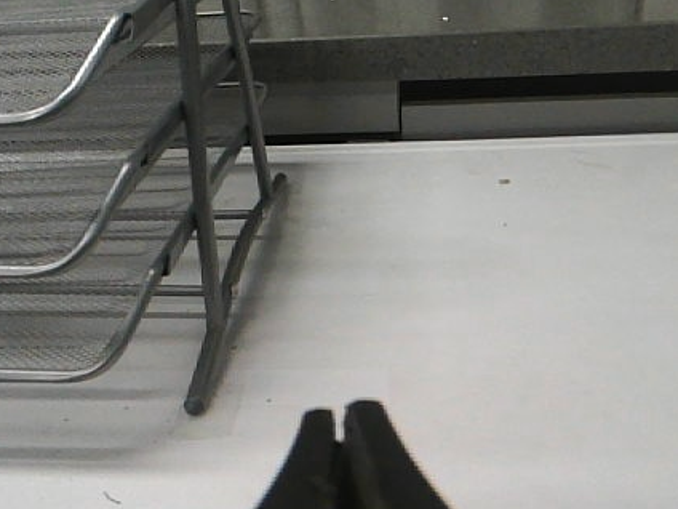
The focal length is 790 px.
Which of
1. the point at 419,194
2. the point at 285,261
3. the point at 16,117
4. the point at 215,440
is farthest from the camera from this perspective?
the point at 419,194

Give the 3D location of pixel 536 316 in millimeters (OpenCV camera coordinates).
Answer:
(113, 35, 451)

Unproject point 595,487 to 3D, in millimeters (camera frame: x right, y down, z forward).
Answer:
(109, 99, 338)

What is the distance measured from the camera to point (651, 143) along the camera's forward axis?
0.652m

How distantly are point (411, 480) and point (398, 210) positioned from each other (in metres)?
0.491

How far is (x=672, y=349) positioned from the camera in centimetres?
41.7

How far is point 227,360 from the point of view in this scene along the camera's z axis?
1.413ft

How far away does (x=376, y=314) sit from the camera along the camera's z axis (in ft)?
1.512

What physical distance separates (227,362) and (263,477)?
0.294 ft

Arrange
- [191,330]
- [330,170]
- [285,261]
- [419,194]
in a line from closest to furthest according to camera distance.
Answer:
[191,330], [285,261], [419,194], [330,170]

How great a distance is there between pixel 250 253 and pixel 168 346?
110 mm

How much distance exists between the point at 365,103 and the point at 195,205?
11.69 inches

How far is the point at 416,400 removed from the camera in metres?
0.393

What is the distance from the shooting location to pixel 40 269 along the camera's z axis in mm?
321

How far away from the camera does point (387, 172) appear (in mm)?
635

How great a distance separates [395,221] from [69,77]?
0.892 ft

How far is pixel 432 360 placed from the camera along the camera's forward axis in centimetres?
42.0

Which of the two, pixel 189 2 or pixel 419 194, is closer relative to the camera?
pixel 189 2

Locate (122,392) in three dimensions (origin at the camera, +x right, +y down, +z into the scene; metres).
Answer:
(-0.113, 0.072, 0.412)

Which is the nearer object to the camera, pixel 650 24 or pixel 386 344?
pixel 386 344

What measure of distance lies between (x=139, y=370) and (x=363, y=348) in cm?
12.2

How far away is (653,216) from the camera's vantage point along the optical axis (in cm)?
54.4
